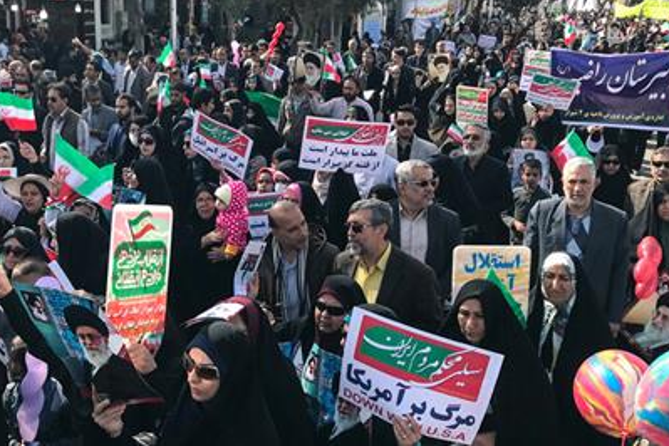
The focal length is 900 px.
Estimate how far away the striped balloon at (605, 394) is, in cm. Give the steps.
Edges: (618, 349), (602, 434)
Actual size: about 30.4 cm
Size in the image = sqrt((618 - 602)^2 + (434 - 349)^2) = 86 px
Depth = focal length * actual size / size in the image = 900 * 30.4 / 86 = 318.1 cm
